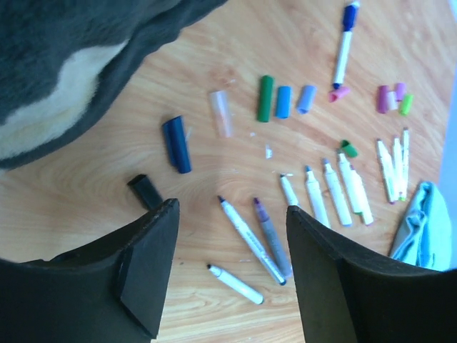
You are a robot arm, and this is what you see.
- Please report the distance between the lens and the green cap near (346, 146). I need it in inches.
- roughly 14.3 inches
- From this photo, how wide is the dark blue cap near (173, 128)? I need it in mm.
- roughly 14 millimeters
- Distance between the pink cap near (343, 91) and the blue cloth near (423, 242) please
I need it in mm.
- roughly 403 millimeters
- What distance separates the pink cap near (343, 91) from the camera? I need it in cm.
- roughly 34.5 centimeters
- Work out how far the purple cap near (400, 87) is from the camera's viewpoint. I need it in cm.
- roughly 46.1 centimeters
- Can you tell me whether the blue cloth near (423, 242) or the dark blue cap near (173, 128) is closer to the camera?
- the dark blue cap
